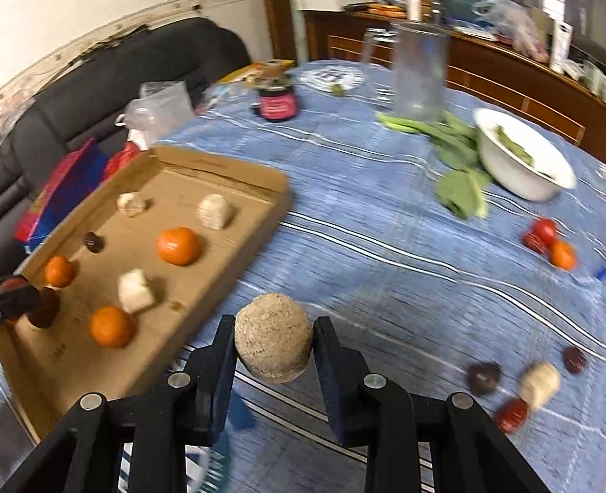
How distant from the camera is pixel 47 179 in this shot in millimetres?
726

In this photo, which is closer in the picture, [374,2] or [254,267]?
[254,267]

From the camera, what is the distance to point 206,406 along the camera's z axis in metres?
0.07

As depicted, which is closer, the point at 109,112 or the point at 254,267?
the point at 254,267

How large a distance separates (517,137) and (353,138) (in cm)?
23.5

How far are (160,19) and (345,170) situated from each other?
4.257ft

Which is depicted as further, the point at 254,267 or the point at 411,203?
the point at 411,203

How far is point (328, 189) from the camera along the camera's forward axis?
299 millimetres

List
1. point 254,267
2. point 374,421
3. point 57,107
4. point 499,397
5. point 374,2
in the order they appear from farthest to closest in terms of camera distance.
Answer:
point 374,2 > point 57,107 > point 254,267 > point 499,397 > point 374,421

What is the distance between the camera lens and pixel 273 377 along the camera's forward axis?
0.10 m

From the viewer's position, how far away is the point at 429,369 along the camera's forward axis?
0.18 meters

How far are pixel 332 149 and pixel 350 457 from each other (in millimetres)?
320

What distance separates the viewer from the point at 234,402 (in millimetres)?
174

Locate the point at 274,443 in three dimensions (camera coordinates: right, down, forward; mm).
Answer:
(-15, 124, 157)

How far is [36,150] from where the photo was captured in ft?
2.20

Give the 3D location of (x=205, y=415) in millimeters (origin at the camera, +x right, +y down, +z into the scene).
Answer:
(-24, 44, 65)

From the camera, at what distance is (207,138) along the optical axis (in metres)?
0.38

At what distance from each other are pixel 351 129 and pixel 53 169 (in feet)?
3.28

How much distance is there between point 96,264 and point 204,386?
0.26 meters

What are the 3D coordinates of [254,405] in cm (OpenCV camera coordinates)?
(-3.0, 10.5, 17.3)

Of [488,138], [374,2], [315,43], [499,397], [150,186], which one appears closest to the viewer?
[499,397]

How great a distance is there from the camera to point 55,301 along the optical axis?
21.4 cm

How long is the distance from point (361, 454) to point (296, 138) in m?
0.35
